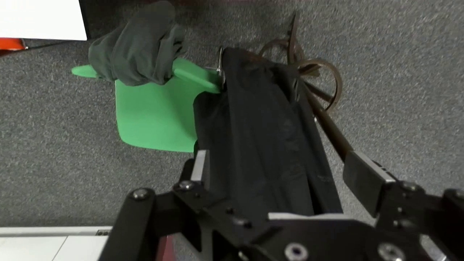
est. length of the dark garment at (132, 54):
28.9 cm.
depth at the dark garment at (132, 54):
71.1 cm.
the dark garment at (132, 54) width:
20.5 cm.
